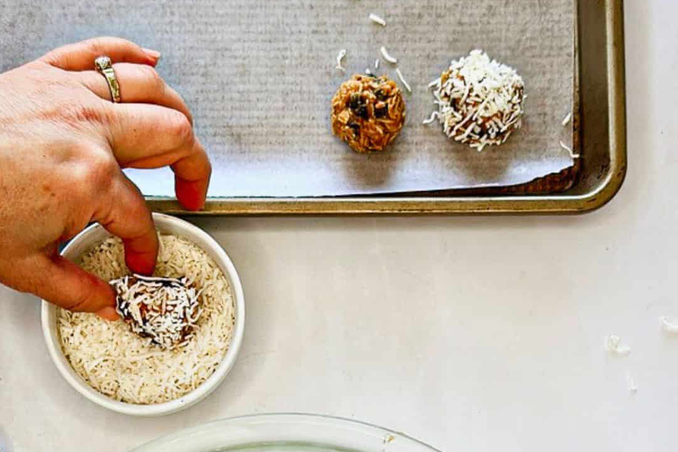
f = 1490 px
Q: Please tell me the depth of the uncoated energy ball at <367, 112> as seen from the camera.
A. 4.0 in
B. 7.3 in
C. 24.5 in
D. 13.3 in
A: C. 24.5 in
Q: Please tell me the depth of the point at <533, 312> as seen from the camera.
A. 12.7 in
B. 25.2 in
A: B. 25.2 in
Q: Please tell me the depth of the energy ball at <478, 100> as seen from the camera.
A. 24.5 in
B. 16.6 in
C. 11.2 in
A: A. 24.5 in
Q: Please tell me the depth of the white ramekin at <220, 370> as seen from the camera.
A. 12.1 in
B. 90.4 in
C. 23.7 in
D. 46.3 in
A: C. 23.7 in
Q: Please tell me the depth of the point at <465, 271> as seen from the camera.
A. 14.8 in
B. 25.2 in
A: B. 25.2 in
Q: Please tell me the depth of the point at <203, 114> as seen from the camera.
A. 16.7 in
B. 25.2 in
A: B. 25.2 in
